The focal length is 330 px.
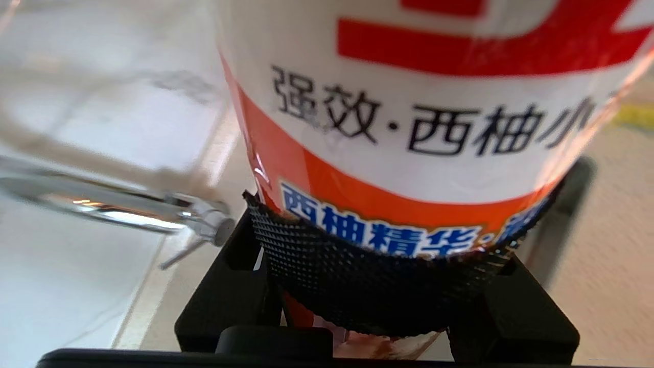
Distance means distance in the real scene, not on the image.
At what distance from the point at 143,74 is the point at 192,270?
31.8cm

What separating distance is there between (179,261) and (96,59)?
0.347 metres

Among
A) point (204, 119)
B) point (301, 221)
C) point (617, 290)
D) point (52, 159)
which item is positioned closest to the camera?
point (301, 221)

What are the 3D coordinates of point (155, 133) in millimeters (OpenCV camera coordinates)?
(-248, -78, 477)

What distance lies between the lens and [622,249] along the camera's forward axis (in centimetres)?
31.8

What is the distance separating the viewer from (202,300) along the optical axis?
0.082 m

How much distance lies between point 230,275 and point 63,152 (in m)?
0.433

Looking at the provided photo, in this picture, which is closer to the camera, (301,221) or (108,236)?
(301,221)

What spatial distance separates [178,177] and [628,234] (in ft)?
1.871

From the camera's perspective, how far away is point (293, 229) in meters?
0.070

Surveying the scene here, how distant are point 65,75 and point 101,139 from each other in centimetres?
8.1

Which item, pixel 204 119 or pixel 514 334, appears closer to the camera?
pixel 514 334

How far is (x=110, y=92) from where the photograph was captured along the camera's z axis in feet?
1.375

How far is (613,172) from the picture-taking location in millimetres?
338

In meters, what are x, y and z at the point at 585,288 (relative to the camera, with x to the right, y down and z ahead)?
(0.249, 0.097, 0.321)

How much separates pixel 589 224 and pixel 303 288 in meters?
0.371

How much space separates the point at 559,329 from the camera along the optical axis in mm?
74

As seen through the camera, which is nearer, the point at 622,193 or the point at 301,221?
the point at 301,221

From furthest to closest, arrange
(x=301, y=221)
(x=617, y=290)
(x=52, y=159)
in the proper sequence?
1. (x=52, y=159)
2. (x=617, y=290)
3. (x=301, y=221)

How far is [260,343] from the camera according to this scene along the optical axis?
0.066 meters

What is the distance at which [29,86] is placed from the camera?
35.9 cm

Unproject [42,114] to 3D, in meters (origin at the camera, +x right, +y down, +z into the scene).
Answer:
(-0.323, -0.083, 0.374)

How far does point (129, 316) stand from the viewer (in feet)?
1.776
